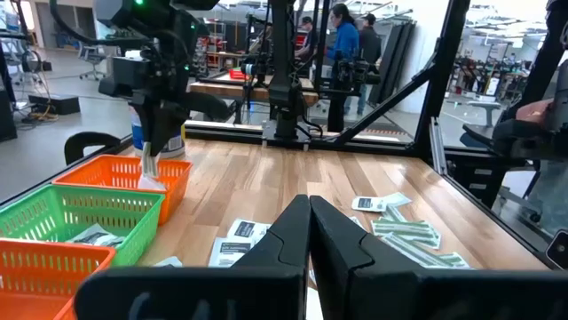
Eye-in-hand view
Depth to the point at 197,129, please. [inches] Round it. 31
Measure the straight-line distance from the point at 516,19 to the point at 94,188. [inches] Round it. 187
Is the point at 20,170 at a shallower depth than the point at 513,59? yes
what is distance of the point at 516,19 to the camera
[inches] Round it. 138
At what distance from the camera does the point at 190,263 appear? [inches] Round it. 13
